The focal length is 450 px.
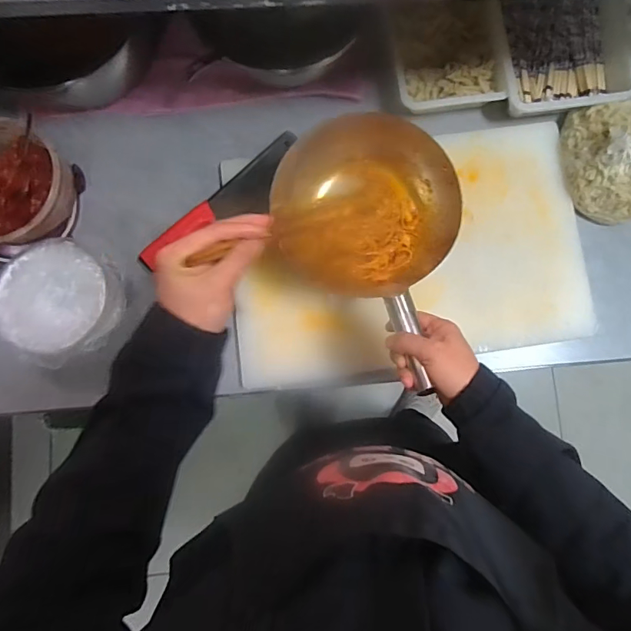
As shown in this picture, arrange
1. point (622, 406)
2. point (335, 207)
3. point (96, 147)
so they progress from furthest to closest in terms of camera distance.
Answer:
point (622, 406) → point (96, 147) → point (335, 207)

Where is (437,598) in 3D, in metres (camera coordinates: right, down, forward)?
(0.069, 0.152, 0.258)

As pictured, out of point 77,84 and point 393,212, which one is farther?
point 77,84

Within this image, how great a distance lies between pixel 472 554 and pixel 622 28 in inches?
31.67

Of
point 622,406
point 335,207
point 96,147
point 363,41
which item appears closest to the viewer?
point 335,207

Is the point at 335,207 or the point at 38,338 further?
the point at 38,338

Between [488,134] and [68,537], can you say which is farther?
[488,134]

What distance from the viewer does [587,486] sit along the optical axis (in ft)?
1.310

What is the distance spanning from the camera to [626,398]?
4.393 feet

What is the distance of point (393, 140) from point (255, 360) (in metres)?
0.370

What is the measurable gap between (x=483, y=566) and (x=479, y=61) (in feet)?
2.237

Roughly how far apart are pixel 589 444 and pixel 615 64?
3.897 feet

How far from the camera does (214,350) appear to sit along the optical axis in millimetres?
439

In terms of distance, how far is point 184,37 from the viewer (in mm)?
694

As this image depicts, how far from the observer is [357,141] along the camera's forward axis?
0.536m

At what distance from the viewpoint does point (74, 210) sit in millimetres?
729

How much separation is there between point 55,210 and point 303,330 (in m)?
0.391

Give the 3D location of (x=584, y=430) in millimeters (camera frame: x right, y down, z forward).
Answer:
(868, 361, 1397)

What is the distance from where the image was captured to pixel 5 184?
726mm

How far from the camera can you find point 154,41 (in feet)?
2.229

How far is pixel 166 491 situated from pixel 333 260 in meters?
0.300

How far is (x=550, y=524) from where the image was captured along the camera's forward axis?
0.390 meters

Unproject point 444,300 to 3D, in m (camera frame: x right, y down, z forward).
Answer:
(0.208, -0.028, 0.698)
